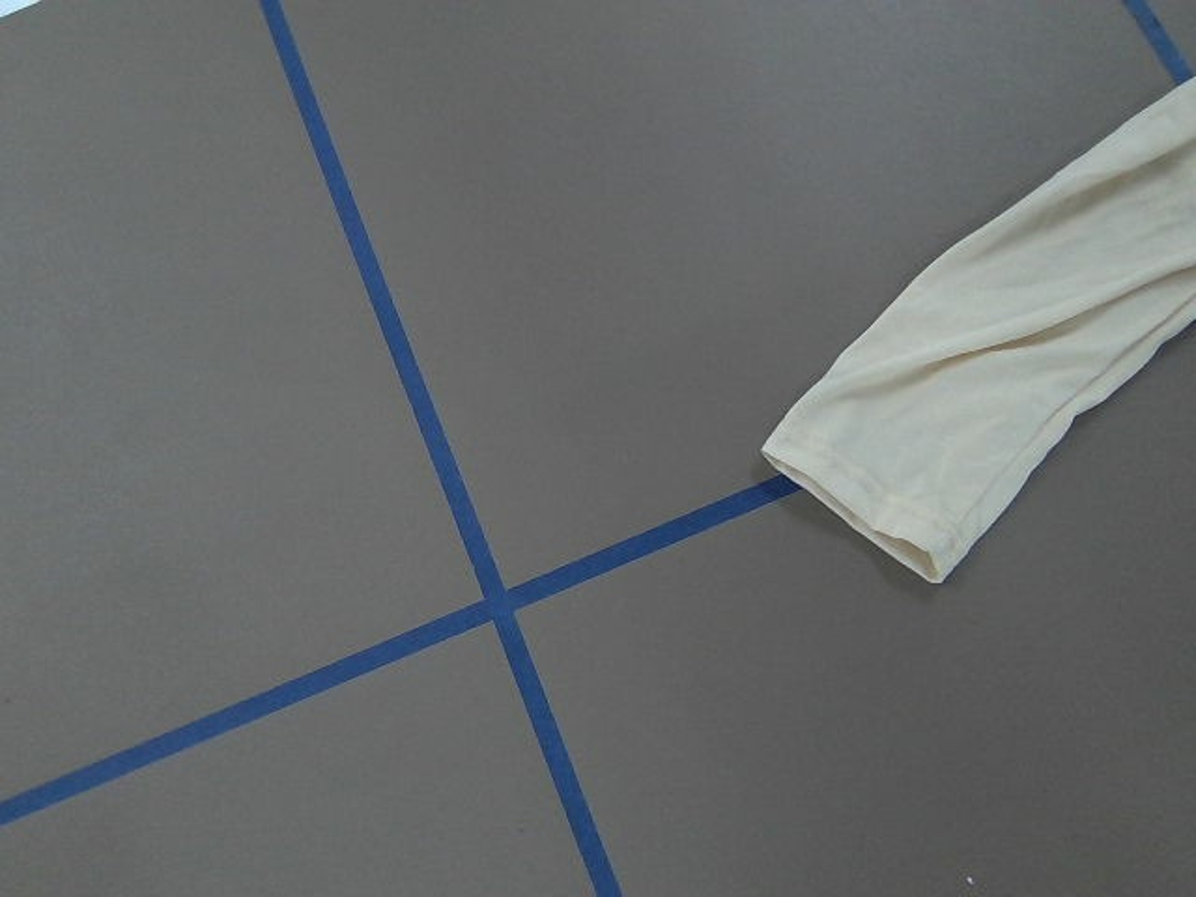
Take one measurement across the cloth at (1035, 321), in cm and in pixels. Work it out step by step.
Physical size ≈ 9.6 cm
Endpoints: (956, 245), (1111, 394)
Size in pixels = √((1111 − 956)² + (394 − 245)²) = 215 px
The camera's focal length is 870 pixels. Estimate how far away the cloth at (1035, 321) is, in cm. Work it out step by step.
Depth = focal length × physical size / size in pixels = 870 × 9.6 / 215 = 38.8 cm
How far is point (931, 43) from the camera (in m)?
0.43
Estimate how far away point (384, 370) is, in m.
0.42
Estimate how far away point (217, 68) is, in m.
0.45
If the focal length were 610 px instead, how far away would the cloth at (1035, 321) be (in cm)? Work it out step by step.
Depth = focal length × physical size / size in pixels = 610 × 9.6 / 215 = 27.2 cm
